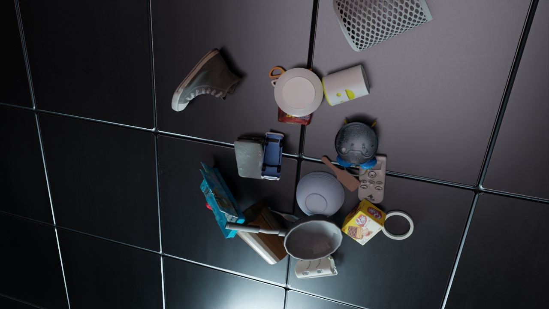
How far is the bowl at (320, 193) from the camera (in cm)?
118.6
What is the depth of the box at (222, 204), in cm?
121.5
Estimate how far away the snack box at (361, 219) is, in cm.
116.6
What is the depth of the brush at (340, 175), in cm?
116.5
